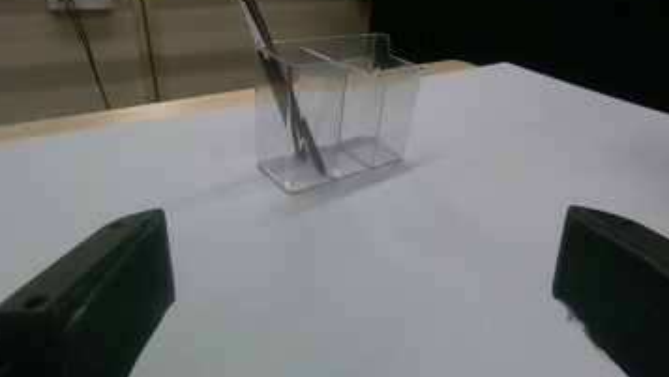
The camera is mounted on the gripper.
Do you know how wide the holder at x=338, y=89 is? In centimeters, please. 13.2 centimeters.
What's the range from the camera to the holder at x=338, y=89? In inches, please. 11.3 inches.
